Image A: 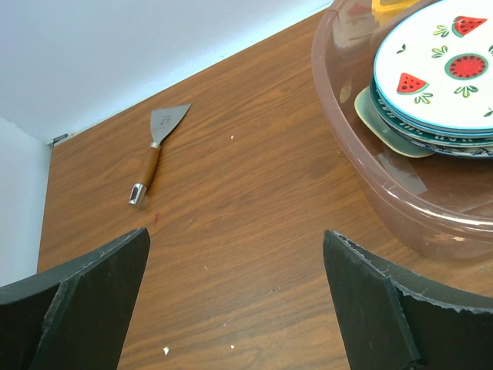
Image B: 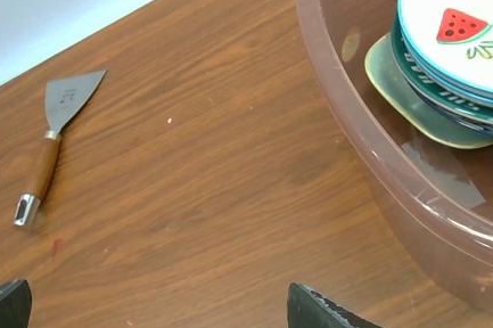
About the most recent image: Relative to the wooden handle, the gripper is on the right.
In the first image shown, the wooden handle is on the left.
